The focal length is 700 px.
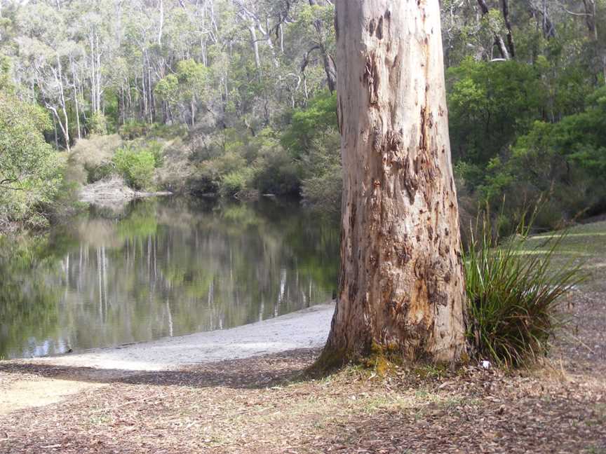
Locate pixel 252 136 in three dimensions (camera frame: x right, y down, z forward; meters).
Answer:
(-3.94, -6.98, 54.44)

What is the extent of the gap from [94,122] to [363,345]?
6115 centimetres

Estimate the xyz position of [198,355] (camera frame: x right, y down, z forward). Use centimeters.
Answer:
(-134, 166, 905)

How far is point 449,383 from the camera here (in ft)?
14.8

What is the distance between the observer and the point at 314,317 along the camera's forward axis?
40.2 ft

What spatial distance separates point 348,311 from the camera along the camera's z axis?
4.89 metres

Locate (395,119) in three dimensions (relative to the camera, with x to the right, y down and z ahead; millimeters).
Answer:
(617, -720, 4699)

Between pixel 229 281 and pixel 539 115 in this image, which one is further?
pixel 539 115

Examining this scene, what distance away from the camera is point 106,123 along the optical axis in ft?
219

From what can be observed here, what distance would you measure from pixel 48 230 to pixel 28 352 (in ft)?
65.0

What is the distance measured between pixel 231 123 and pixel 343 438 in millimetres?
54442

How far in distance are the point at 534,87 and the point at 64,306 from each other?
659 inches

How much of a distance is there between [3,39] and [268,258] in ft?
172

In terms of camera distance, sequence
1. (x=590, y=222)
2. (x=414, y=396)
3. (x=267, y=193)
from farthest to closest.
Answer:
(x=267, y=193) → (x=590, y=222) → (x=414, y=396)

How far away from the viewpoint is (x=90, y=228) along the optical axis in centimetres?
3234

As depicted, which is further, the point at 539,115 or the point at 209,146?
the point at 209,146

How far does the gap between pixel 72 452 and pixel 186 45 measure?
70.6 meters

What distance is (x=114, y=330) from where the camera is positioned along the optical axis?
13.8 meters

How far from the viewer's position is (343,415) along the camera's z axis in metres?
4.16

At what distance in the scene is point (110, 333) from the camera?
13.6 m

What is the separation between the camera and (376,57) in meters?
4.71

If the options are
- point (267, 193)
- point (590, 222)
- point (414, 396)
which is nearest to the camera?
point (414, 396)
